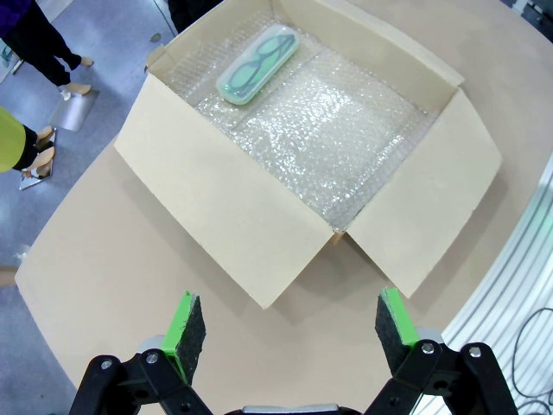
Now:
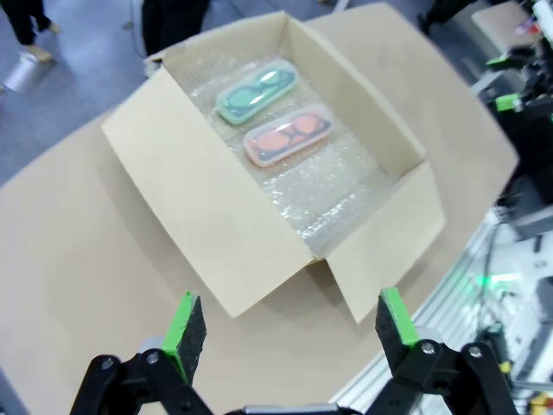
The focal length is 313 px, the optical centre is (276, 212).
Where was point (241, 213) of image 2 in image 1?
[249, 199]
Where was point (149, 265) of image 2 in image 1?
[185, 267]
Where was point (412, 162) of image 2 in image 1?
[446, 93]
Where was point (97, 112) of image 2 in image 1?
hidden
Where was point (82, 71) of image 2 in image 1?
[125, 92]
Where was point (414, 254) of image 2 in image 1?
[469, 204]
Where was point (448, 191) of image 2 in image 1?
[504, 120]
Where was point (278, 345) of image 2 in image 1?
[327, 331]
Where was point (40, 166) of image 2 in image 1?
[74, 196]
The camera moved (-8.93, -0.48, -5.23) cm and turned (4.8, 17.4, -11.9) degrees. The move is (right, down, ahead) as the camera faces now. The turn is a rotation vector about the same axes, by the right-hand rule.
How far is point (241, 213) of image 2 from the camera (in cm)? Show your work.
Same point in image 1: (249, 199)
Lens distortion: small
Corrected for the turn = (249, 199) rotated by (-4.8, -17.4, 11.9) degrees = (149, 209)
Disparity in x = 149 - 241 = -92 px
Pixels from centre = 149 - 276 = -127 px
Depth = (focal length × move right - pixels from centre × move ahead) / disparity = (313 × (-8.93) - (-127) × (-5.23)) / (-92) = (-2795.09 - 664.21) / (-92) = -3459.3 / (-92) = 37.6 cm
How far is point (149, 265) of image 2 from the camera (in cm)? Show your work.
Same point in image 1: (185, 267)
Lens distortion: too large to triangulate
Depth ≈ 41.5 cm
